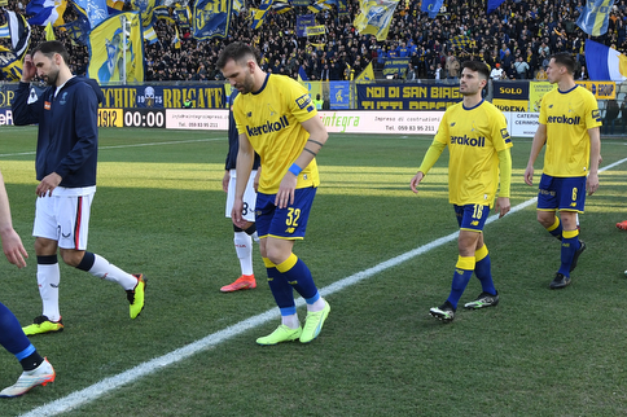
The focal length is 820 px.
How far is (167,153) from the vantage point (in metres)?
22.2

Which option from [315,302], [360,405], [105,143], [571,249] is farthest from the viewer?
[105,143]

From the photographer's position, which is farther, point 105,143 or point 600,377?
point 105,143

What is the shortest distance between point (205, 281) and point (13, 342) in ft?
9.74

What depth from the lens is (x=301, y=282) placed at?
536 centimetres

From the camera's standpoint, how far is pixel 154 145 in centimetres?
2511

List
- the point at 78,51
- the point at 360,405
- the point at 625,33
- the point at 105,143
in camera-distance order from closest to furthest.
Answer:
the point at 360,405 < the point at 105,143 < the point at 625,33 < the point at 78,51

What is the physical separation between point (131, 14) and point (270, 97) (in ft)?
105

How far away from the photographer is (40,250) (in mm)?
5976

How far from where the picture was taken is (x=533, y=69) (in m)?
32.0

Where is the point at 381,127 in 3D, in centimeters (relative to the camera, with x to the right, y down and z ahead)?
(257, -305, 3061)

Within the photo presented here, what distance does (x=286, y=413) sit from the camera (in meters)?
4.25

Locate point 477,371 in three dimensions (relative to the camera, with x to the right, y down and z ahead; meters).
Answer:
(0.96, 0.95, 4.79)

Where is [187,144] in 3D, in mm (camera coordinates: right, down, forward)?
(-3815, -1999, 25699)

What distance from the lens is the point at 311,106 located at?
5.26 metres

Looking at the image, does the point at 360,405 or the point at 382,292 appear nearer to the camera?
the point at 360,405

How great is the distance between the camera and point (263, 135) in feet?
17.7

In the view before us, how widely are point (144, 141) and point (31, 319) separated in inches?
829

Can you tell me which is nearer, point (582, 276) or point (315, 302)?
point (315, 302)

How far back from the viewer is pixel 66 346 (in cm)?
562

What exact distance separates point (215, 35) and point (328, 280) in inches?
1213

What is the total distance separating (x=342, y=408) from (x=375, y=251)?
4.34m

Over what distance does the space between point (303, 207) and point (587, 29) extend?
27.5 metres
